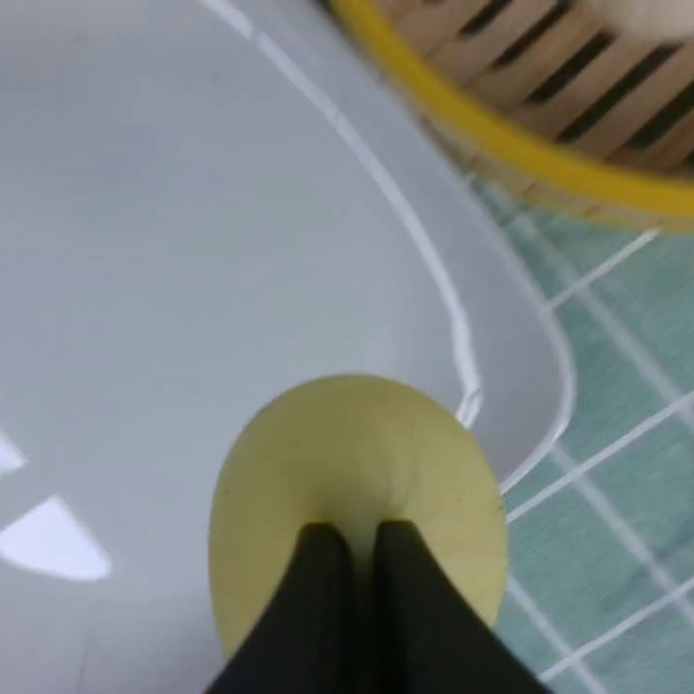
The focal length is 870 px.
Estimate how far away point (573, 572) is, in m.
0.276
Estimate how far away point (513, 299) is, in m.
0.258
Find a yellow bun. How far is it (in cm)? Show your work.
Pixel: (356, 456)
Opposite edges: (210, 523), (497, 490)
Span in the image = √((497 − 210)² + (523 − 490)²) = 289 px
Real span ≈ 4.1 cm
Depth = focal length × real span ÷ span in the image = 870 × 4.1 ÷ 289 = 12.3 cm
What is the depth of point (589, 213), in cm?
25.0
